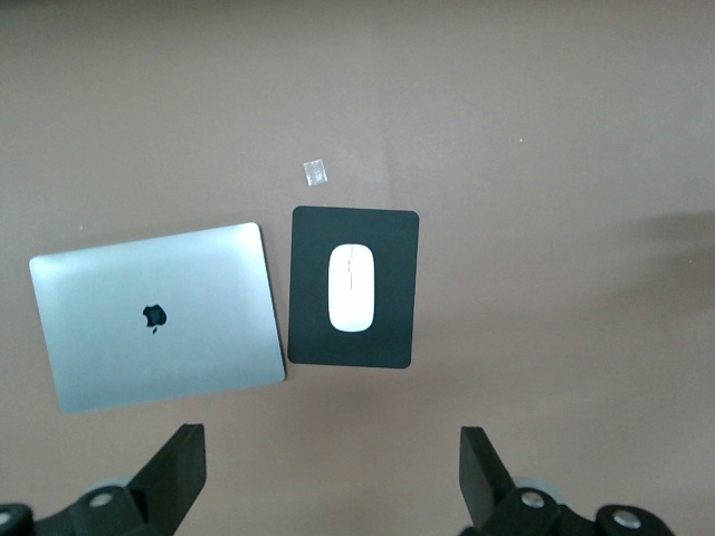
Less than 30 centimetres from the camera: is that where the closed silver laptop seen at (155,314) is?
no
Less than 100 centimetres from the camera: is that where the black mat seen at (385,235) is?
yes
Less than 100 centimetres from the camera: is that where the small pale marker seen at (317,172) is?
yes
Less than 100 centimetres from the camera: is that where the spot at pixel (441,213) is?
yes
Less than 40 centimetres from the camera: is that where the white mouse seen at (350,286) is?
no
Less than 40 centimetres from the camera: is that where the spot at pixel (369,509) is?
no
